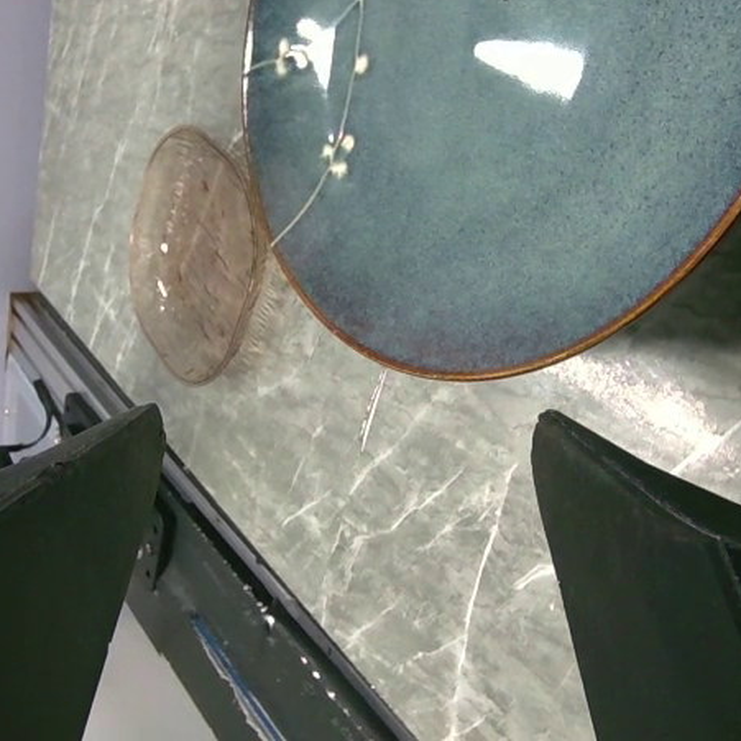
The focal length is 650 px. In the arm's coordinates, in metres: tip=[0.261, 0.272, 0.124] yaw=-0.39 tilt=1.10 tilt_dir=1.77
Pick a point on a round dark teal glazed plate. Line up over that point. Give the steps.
Round dark teal glazed plate: pixel (505, 142)
Where the gripper would land: (593, 386)
Gap right in the picture: about -0.011 m
Gap up in the picture: about 0.080 m
Picture right, in the arm's axes = (cos(yaw), sin(yaw)) = (cos(-0.39), sin(-0.39)) = (0.925, -0.380)
Picture up, in the arm's axes = (-sin(yaw), cos(yaw)) = (0.380, 0.925)
Move = gap right * picture right + gap up * picture up = -0.011 * (0.925, -0.380) + 0.080 * (0.380, 0.925) = (0.020, 0.078) m
Goal = tip + move = (0.261, 0.272) + (0.020, 0.078) = (0.281, 0.350) m
Distance to move = sqrt(0.020^2 + 0.078^2) = 0.081 m
Lined up already (within 0.02 m)? 0.081 >= 0.02, so no
